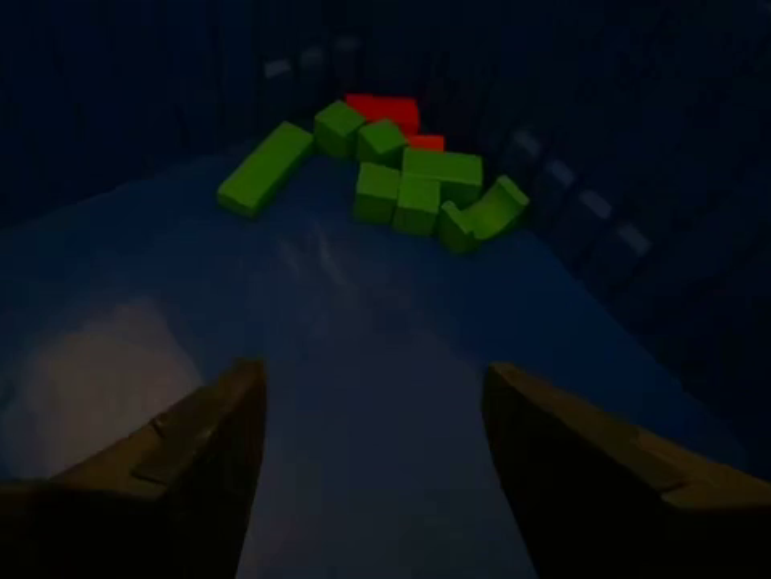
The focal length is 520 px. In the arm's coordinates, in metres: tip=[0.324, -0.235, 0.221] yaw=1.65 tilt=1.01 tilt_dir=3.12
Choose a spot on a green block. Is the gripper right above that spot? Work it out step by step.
Green block: at (248, 190)
Where the gripper would land: (280, 560)
Gap right in the picture ~ -0.040 m
Gap up in the picture ~ 0.234 m
Picture right, in the arm's axes = (cos(yaw), sin(yaw)) = (cos(1.65), sin(1.65)) = (-0.079, 0.997)
Picture up, in the arm's axes = (-sin(yaw), cos(yaw)) = (-0.997, -0.079)
Move = gap right * picture right + gap up * picture up = -0.040 * (-0.079, 0.997) + 0.234 * (-0.997, -0.079) = (-0.230, -0.058) m
Goal = tip + move = (0.324, -0.235) + (-0.230, -0.058) = (0.094, -0.293) m
Distance to move = sqrt((-0.230)**2 + (-0.058)**2) = 0.237 m
Lined up (within 0.02 m)? 0.237 >= 0.02, so no
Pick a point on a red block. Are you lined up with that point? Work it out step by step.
Red block: at (376, 106)
Where the gripper would land: (280, 560)
Gap right in the picture ~ 0.057 m
Gap up in the picture ~ 0.331 m
Picture right, in the arm's axes = (cos(yaw), sin(yaw)) = (cos(1.65), sin(1.65)) = (-0.079, 0.997)
Picture up, in the arm's axes = (-sin(yaw), cos(yaw)) = (-0.997, -0.079)
Move = gap right * picture right + gap up * picture up = 0.057 * (-0.079, 0.997) + 0.331 * (-0.997, -0.079) = (-0.335, 0.031) m
Goal = tip + move = (0.324, -0.235) + (-0.335, 0.031) = (-0.011, -0.204) m
Distance to move = sqrt((-0.335)**2 + 0.031**2) = 0.336 m
Lined up (within 0.02 m)? 0.336 >= 0.02, so no
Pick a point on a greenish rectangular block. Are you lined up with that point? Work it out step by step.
Greenish rectangular block: at (452, 168)
Where the gripper would land: (280, 560)
Gap right in the picture ~ 0.109 m
Gap up in the picture ~ 0.258 m
Picture right, in the arm's axes = (cos(yaw), sin(yaw)) = (cos(1.65), sin(1.65)) = (-0.079, 0.997)
Picture up, in the arm's axes = (-sin(yaw), cos(yaw)) = (-0.997, -0.079)
Move = gap right * picture right + gap up * picture up = 0.109 * (-0.079, 0.997) + 0.258 * (-0.997, -0.079) = (-0.266, 0.088) m
Goal = tip + move = (0.324, -0.235) + (-0.266, 0.088) = (0.058, -0.147) m
Distance to move = sqrt((-0.266)**2 + 0.088**2) = 0.280 m
Lined up (within 0.02 m)? 0.280 >= 0.02, so no
